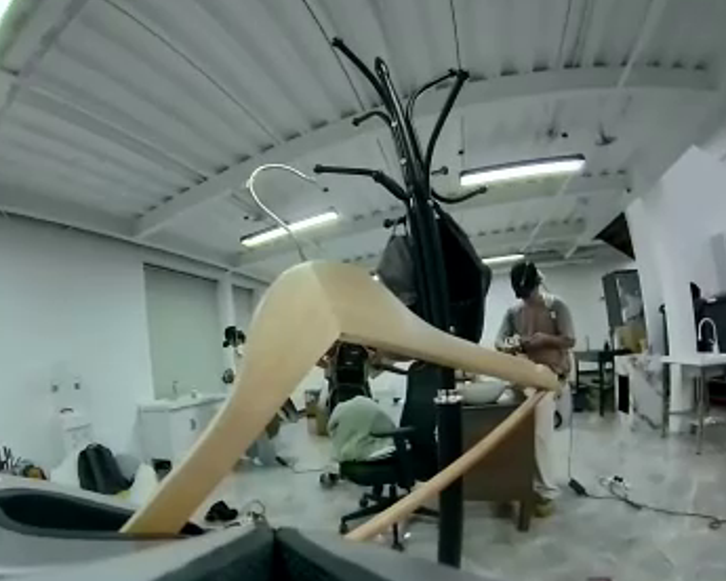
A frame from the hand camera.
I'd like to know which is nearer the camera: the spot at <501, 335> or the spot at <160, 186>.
The spot at <501, 335>
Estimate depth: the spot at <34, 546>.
0.04 meters
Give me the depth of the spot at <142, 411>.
2.74 meters
